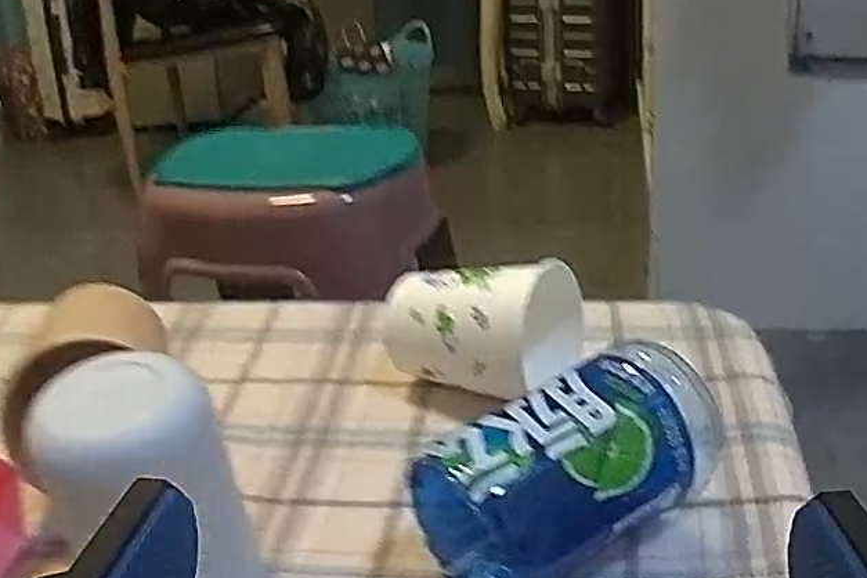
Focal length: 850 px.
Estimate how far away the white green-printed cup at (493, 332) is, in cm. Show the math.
Actual span ≈ 10.3 cm
Endpoints: (380, 343), (586, 324)
Span in the image = √((586 - 380)² + (343 - 324)²) = 207 px
Depth = focal length · actual span / span in the image = 850 · 10.3 / 207 = 42.3 cm
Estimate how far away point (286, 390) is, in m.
0.44
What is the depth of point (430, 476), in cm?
29.2
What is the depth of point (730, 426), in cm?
38.6
